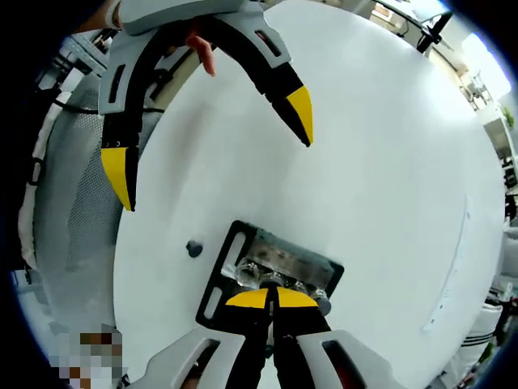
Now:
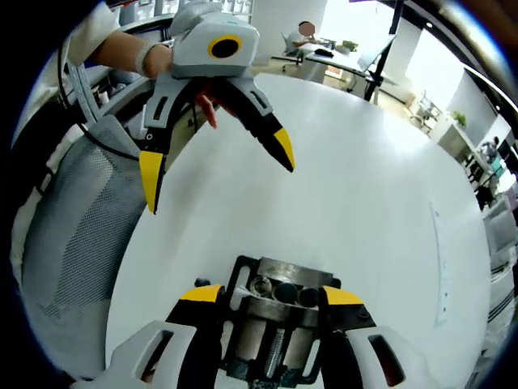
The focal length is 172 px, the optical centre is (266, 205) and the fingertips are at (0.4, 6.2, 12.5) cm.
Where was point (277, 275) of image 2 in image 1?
[268, 261]
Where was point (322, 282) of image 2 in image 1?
[317, 277]
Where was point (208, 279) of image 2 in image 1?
[202, 242]
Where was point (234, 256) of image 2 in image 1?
[230, 220]
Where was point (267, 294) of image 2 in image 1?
[253, 283]
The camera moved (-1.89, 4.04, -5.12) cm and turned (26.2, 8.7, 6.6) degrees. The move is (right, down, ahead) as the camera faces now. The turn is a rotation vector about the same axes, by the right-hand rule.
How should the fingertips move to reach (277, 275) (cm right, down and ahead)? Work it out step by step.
Match in image 1: (268, 261)
Lens distortion: small
Corrected for the turn = (268, 261) rotated by (-26.2, -8.7, -6.6) degrees = (252, 374)
Shift in y = 374 - 275 = 99 px
Pixels from centre = 374 - 205 = 169 px
Depth = (focal length * move down - pixels from centre * move ahead) / shift = (172 * 4.04 - 169 * (-5.12)) / 99 = (694.88 - (-865.28)) / 99 = 1560.16 / 99 = 15.8 cm
Right of the camera ≈ 1.0 cm
Down from the camera ≈ 6.8 cm
Offset = (right, down, depth) - fingertips = (1.0, 6.8, 15.8) - (0.4, 6.2, 12.5) = (0.6, 0.6, 3.3) cm
If I closed now, would that point be between the fingertips? no
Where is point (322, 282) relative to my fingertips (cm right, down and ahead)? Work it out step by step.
Match in image 1: (317, 277)
Lens distortion: significant, but it mostly cancels in the depth
Corrected for the turn = (317, 277) rotated by (-26.2, -8.7, -6.6) degrees = (319, 386)
Shift in y = 386 - 282 = 104 px
Pixels from centre = 386 - 205 = 181 px
Depth = (focal length * move down - pixels from centre * move ahead) / shift = (172 * 4.04 - 181 * (-5.12)) / 104 = (694.88 - (-926.72)) / 104 = 1621.6 / 104 = 15.6 cm
Right of the camera ≈ 5.7 cm
Down from the camera ≈ 7.8 cm
Offset = (right, down, depth) - fingertips = (5.7, 7.8, 15.6) - (0.4, 6.2, 12.5) = (5.3, 1.6, 3.1) cm
If I closed now, would that point be between the fingertips? no
